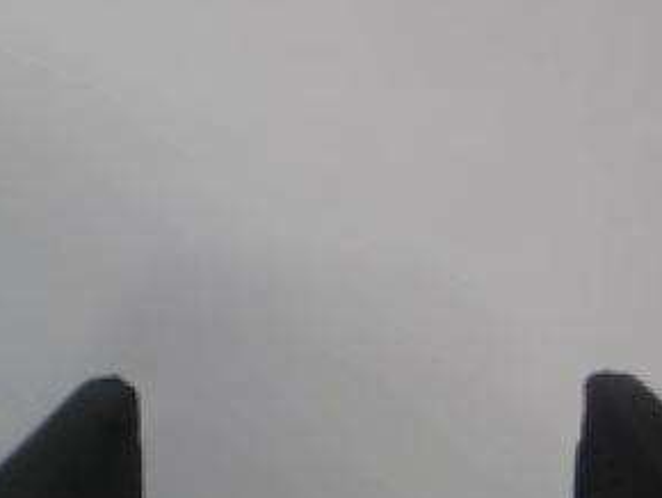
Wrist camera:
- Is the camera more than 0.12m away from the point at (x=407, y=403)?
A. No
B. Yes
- B
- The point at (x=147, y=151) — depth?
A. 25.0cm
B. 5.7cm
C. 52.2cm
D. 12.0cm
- A
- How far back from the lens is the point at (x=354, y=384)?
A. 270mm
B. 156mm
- A
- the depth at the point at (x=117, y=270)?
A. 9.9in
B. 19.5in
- A
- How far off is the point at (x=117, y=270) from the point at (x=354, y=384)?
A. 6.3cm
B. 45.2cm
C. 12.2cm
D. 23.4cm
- A
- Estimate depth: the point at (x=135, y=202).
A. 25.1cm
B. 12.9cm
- A
